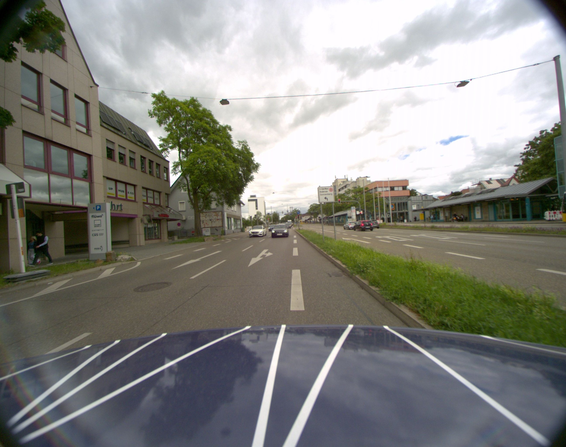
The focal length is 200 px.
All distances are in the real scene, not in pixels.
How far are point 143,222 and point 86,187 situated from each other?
9.09m

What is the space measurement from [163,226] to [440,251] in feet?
84.6

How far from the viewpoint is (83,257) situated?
42.8ft

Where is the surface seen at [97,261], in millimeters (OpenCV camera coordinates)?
(-8062, 1560, 8594)

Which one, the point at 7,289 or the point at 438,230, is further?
the point at 438,230

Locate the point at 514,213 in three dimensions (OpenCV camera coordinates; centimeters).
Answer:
(3112, -168, 2681)

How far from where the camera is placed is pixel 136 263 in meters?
9.63

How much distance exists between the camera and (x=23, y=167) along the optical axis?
914cm

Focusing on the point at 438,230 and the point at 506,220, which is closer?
the point at 438,230

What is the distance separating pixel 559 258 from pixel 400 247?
4659 millimetres

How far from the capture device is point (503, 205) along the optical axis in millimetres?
26952

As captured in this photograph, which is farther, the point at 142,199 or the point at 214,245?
the point at 142,199

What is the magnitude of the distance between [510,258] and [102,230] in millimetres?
17415

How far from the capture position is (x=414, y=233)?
57.3 feet

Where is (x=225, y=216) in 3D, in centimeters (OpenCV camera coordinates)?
(-955, -145, 3226)

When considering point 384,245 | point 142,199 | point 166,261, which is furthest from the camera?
point 142,199

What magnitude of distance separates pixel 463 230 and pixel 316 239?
1457 centimetres

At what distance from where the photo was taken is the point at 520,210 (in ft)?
82.1

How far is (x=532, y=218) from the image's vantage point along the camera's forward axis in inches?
975

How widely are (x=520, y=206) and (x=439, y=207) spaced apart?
1330 centimetres

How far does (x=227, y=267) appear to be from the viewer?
7.91 meters

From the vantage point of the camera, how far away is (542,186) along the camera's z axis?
81.2 ft

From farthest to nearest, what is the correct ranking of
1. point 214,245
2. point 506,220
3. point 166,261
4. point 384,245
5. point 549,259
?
point 506,220 → point 214,245 → point 384,245 → point 166,261 → point 549,259
